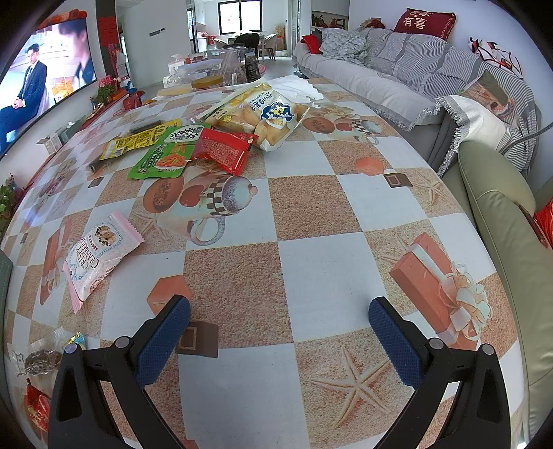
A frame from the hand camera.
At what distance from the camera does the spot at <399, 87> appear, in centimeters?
The camera is 80.7 cm from the spot at <399, 87>.
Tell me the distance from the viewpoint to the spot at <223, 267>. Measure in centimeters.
Roughly 12.7 cm from the viewpoint.
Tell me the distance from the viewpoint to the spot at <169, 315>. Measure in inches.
Depth: 3.3 in.
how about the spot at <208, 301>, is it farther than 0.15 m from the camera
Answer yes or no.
No.
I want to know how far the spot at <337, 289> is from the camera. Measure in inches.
Maybe 4.6 in.
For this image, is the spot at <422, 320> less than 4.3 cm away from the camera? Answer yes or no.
No.
